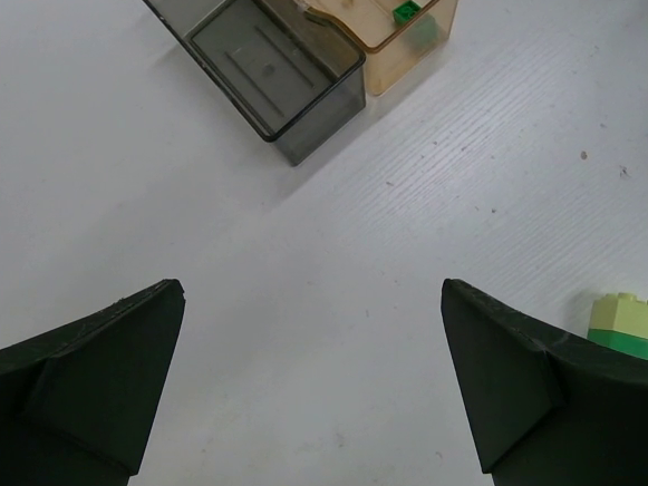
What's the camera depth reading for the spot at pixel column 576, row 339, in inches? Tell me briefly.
3.6 inches, roughly.
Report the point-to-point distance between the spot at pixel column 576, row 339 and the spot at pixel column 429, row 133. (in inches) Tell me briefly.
approx 9.5 inches
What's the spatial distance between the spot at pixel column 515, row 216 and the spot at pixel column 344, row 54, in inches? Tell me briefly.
Close to 6.2 inches.
